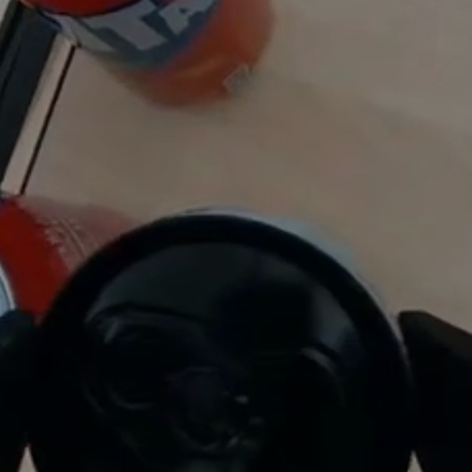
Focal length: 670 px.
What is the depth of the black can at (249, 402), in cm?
9.4
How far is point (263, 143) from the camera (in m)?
0.238
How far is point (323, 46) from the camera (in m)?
0.234
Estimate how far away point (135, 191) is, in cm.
25.3
